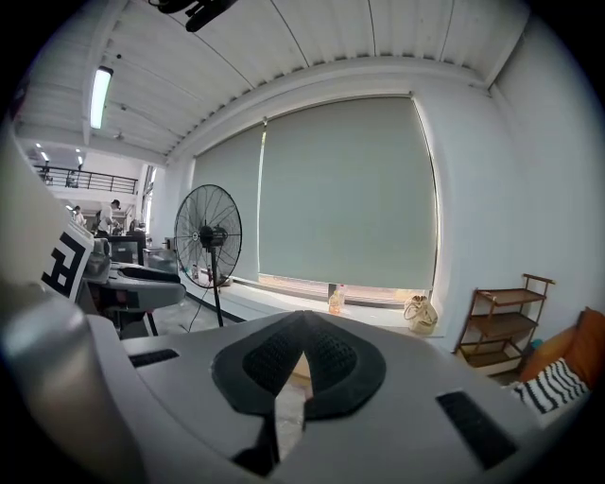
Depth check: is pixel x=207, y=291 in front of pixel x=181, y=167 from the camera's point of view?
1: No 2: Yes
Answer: 2
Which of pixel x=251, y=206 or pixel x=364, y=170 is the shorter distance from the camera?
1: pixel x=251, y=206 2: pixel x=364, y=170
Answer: 2
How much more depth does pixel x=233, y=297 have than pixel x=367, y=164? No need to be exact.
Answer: 1 ft.
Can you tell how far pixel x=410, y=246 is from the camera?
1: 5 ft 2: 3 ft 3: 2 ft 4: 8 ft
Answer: 2
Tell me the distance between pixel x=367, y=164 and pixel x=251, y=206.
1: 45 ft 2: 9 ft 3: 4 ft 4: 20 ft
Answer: 3
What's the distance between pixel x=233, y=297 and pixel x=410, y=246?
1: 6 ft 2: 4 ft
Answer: 1
